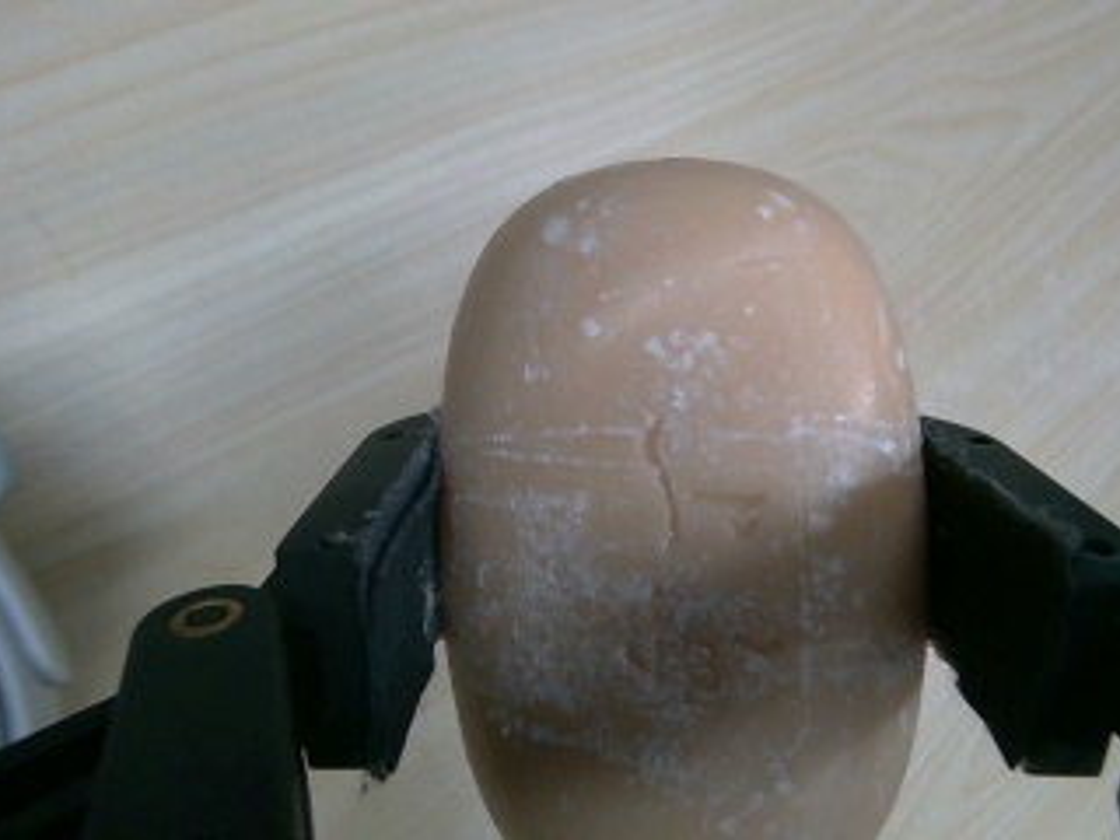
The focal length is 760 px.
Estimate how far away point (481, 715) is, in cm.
8.4
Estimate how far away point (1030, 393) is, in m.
0.272
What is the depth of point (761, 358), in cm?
8.1
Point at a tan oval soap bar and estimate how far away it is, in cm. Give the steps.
Position in the image: (684, 467)
Edge pixels: (446, 500), (922, 500)
Size in pixels = 922 - 446 = 476 px
Physical size ≈ 5.4 cm
Distance = focal length * physical size / size in pixels = 760 * 5.4 / 476 = 8.6 cm
